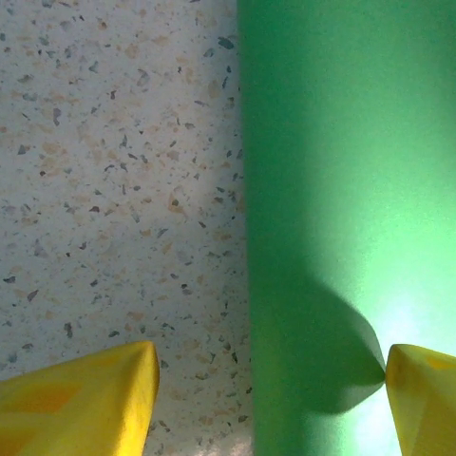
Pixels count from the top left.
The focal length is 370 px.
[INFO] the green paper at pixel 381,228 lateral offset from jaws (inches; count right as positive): 1.2
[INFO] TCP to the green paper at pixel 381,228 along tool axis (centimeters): 2.7
